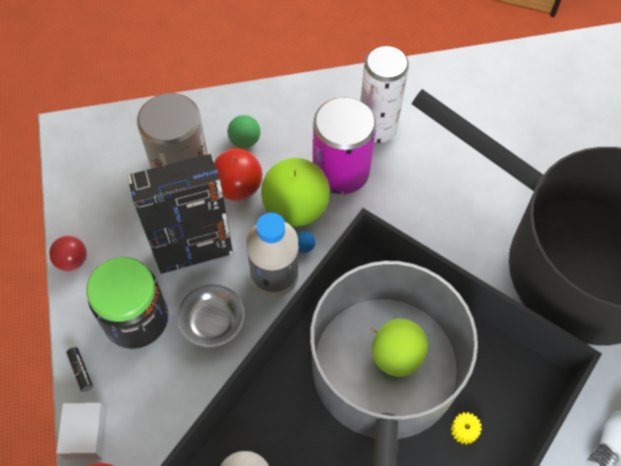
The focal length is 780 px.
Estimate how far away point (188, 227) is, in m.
0.860
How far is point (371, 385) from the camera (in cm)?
86.7
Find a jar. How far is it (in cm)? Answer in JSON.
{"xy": [127, 302], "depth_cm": 81.5}
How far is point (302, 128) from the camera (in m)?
1.036
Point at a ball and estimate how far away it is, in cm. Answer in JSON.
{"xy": [244, 131], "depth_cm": 98.6}
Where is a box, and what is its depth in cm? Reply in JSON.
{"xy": [182, 213], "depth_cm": 83.0}
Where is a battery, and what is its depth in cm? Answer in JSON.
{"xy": [80, 369], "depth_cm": 86.6}
